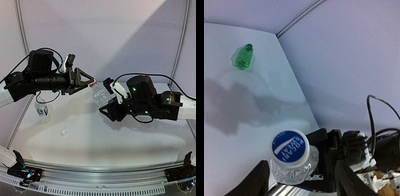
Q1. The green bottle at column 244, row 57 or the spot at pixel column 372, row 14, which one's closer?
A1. The green bottle at column 244, row 57, I think.

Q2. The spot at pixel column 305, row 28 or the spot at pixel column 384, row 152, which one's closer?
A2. The spot at pixel column 384, row 152, I think.

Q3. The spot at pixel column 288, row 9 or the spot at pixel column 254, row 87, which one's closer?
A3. The spot at pixel column 254, row 87, I think.

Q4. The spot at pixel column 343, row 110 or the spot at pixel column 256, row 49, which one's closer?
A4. The spot at pixel column 256, row 49, I think.

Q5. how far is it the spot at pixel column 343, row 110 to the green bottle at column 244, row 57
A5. Estimated: 0.567 metres.

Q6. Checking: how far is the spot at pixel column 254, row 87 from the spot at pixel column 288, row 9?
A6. My estimate is 0.476 metres.

